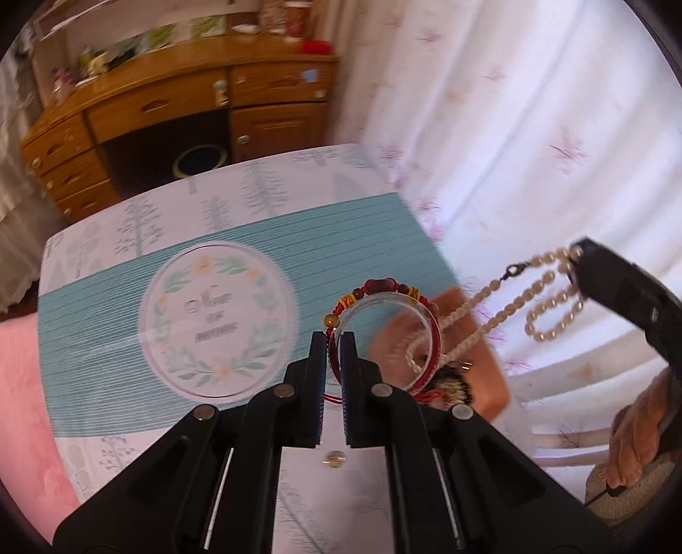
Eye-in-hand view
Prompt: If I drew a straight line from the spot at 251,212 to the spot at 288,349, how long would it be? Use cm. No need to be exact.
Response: 18

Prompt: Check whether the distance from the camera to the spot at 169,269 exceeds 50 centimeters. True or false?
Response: false

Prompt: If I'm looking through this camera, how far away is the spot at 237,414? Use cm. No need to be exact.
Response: 7

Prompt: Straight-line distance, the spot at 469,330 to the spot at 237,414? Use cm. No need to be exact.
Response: 28

